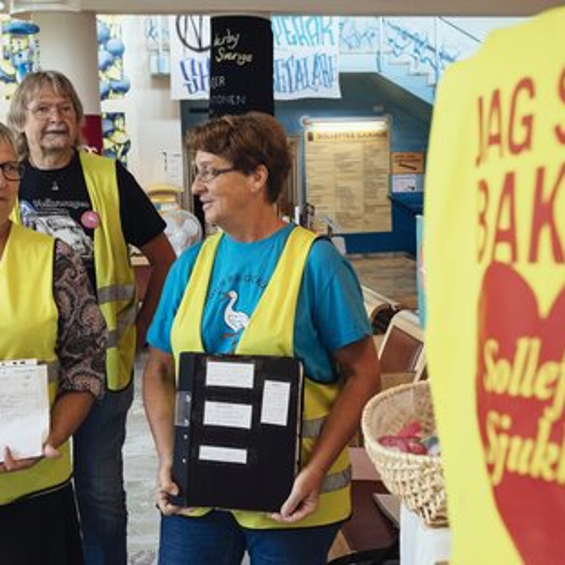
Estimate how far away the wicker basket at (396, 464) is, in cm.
154.4
